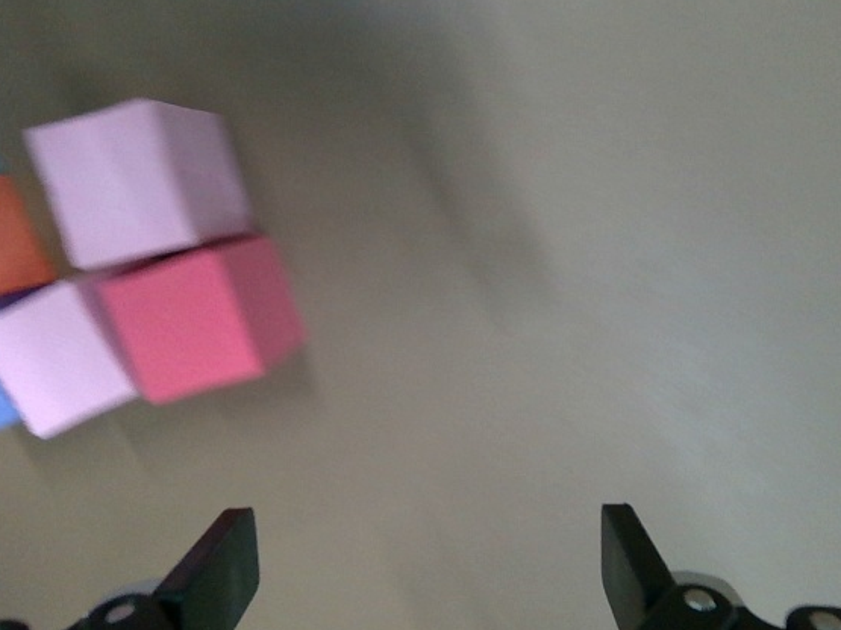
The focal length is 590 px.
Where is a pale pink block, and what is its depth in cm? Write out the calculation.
Pixel: (49, 350)
Opposite edges: (29, 296), (87, 418)
Size in pixels = √((87 - 29)² + (418 - 296)²) = 135 px
Physical size ≈ 6.1 cm
Depth = focal length · physical size / size in pixels = 590 · 6.1 / 135 = 26.7 cm
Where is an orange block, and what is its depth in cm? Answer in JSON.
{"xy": [15, 264], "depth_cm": 30.4}
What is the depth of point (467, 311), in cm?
31.0
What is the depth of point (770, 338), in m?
0.297
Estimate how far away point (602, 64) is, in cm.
27.9
